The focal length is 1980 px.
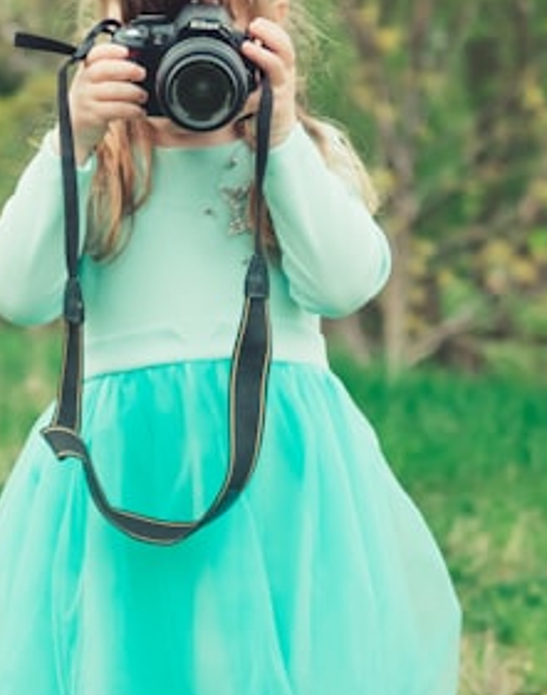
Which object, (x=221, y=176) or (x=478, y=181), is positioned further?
(x=478, y=181)

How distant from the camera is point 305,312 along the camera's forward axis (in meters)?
2.46

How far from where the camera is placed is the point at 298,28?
8.79 ft

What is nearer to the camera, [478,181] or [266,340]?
[266,340]

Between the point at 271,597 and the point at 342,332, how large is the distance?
6707 mm

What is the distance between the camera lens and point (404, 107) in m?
8.46

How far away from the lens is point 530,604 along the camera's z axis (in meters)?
4.46

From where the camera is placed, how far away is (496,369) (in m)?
8.78

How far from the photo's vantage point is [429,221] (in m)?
9.30

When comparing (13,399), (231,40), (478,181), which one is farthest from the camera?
(478,181)

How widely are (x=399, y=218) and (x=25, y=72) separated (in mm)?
2542

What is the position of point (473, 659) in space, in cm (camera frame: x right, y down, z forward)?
(42, 65, 412)

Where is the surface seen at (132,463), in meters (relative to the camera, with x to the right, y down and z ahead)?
(-0.17, 0.14, 2.31)

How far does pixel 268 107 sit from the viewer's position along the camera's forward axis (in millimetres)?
2265

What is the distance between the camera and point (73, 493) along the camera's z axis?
2.34 meters

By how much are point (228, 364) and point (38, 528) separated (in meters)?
0.30

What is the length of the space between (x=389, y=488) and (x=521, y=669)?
5.53 ft

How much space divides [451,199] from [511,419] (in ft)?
10.6

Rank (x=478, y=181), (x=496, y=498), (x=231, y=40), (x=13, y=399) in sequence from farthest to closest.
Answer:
(x=478, y=181)
(x=13, y=399)
(x=496, y=498)
(x=231, y=40)

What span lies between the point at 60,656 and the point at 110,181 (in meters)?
0.57

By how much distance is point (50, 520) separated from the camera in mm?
2341

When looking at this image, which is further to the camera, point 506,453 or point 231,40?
point 506,453

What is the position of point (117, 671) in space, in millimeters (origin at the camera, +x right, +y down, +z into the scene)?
(-176, 367, 2215)
